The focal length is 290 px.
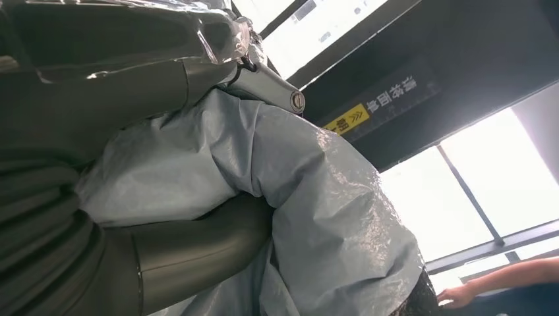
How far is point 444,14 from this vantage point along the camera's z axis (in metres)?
0.273

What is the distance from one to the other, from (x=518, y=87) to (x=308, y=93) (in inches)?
8.25

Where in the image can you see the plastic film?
[316, 197]

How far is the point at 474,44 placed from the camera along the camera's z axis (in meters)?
0.273

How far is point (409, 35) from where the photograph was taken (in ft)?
0.946

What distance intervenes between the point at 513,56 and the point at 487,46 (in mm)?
25

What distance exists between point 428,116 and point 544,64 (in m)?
0.105

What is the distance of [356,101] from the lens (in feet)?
1.074

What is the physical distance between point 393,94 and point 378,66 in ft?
0.113

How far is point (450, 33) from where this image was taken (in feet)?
0.907

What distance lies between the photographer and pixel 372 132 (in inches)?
13.07

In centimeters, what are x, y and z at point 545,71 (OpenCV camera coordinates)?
(24.9, -7.9, 26.4)

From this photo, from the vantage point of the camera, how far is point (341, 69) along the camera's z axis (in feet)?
1.059

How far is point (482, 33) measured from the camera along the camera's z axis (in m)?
0.269

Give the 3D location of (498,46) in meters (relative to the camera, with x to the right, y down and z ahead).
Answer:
(0.208, -0.104, 0.268)
